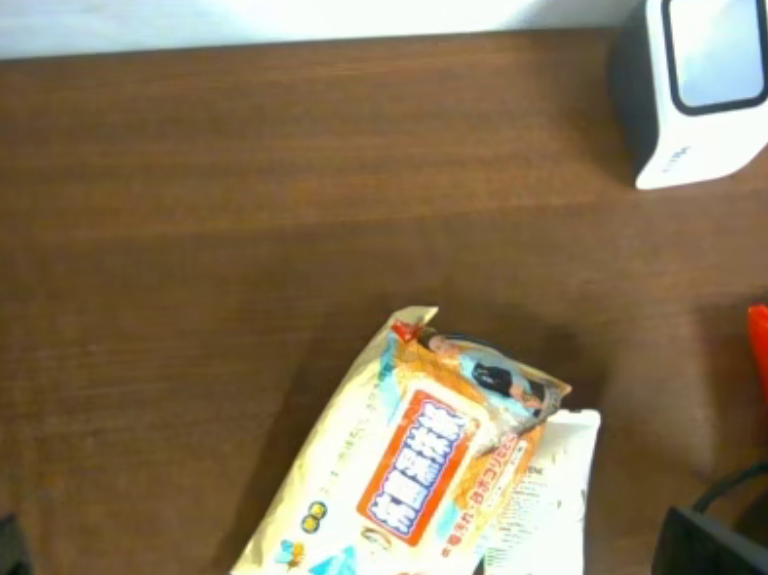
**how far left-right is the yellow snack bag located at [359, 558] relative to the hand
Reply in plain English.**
That's 0.7 cm to the right.

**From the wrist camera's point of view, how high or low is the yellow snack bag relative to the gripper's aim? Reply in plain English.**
21.4 cm down in the wrist view.

